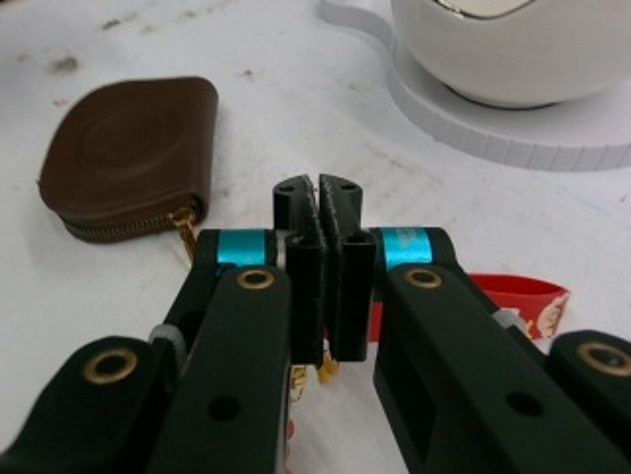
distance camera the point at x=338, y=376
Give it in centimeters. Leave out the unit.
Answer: 15.9
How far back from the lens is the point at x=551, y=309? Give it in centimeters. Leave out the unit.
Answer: 14.4
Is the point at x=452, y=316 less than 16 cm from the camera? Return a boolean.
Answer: True
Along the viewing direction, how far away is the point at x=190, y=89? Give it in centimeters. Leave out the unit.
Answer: 23.9
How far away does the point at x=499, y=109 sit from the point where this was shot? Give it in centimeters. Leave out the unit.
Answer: 22.6
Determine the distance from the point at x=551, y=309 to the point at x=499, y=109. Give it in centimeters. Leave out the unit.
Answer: 12.2
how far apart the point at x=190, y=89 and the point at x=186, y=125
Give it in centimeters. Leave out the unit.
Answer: 3.4
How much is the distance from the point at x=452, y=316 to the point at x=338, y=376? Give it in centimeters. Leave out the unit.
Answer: 10.0
